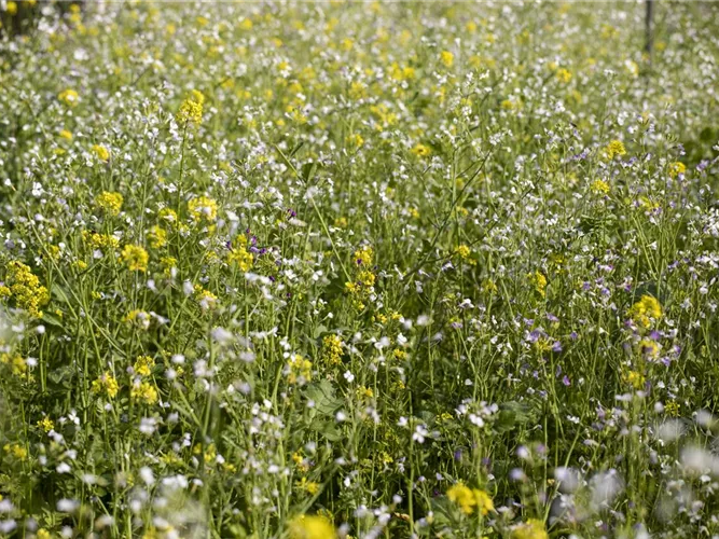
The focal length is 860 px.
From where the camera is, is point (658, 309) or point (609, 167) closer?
point (658, 309)

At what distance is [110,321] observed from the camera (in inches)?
130

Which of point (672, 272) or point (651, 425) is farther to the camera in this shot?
point (672, 272)

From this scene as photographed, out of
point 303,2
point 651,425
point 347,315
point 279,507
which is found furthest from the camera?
point 303,2

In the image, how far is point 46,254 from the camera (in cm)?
302

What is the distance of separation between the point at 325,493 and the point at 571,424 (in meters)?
0.89

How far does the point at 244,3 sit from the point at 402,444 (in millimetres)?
8332

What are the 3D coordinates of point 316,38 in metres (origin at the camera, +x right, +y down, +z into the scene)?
(-0.39, -2.08, 7.78)

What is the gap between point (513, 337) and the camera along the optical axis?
3161mm

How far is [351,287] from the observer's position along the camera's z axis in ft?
10.0

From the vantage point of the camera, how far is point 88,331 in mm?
2907

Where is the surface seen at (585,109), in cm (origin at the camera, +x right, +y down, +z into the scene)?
(155, -110, 595)

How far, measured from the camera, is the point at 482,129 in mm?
4527

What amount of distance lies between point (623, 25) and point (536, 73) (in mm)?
4740

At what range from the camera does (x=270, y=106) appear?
558cm

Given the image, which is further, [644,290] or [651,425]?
[644,290]

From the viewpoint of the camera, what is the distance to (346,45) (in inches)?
273

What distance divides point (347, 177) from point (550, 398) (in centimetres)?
186

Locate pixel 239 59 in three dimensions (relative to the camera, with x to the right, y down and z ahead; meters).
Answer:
(-0.91, -1.59, 6.54)

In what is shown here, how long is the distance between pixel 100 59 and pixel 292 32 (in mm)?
2290

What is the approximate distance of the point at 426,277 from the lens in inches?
152

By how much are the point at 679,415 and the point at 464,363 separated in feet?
2.66

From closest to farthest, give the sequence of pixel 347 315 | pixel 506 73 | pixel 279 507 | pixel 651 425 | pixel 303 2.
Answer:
1. pixel 279 507
2. pixel 651 425
3. pixel 347 315
4. pixel 506 73
5. pixel 303 2
